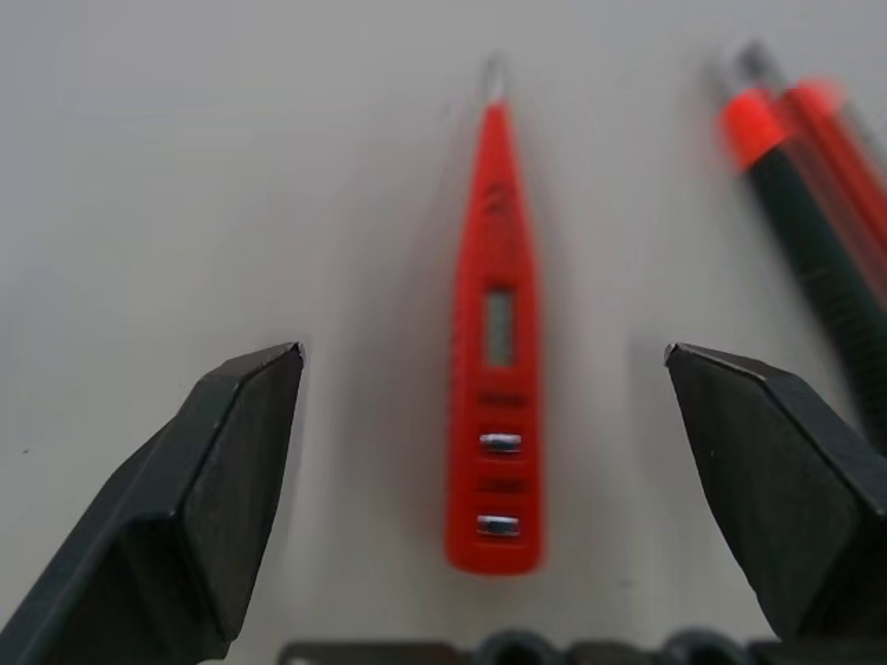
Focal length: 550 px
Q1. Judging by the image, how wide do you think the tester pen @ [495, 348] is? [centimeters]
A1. 1.6 cm

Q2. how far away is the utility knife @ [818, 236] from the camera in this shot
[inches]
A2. 4.7 in

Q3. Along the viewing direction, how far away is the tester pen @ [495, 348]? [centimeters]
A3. 10.2 cm

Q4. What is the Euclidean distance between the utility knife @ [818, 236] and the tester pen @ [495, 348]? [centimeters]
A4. 8.1 cm

